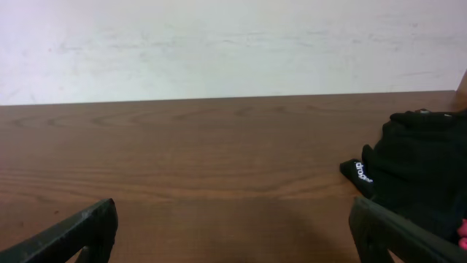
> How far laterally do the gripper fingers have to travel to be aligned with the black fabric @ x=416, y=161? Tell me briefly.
About 9.4 inches to the right.
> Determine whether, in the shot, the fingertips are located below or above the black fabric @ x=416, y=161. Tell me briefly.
In the shot, the fingertips are below the black fabric @ x=416, y=161.
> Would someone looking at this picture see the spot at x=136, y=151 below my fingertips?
No.
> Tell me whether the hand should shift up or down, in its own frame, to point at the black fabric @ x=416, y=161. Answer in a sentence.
It's down.
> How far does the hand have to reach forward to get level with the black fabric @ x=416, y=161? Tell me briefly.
Something like 7.5 inches.
